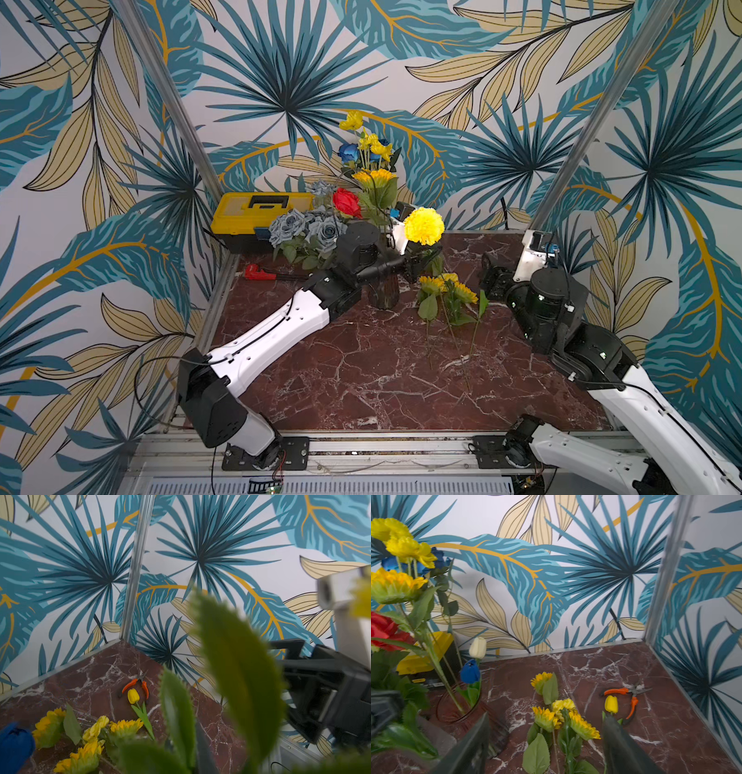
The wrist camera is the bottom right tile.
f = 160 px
Which is at less depth: the spot at x=710, y=599 or the spot at x=401, y=542? Return JSON. -> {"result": "spot at x=401, y=542"}
Tell me the distance from the viewpoint to the yellow tulip @ x=611, y=704. [inches] Return JSON. -> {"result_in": 19.0}
Which one is closer up, the laid-out yellow flowers @ x=563, y=719 or the desk @ x=591, y=664? Return JSON. -> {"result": "laid-out yellow flowers"}
Is the spot at x=700, y=696 less than 36 in out from the lens? Return JSON. -> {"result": true}
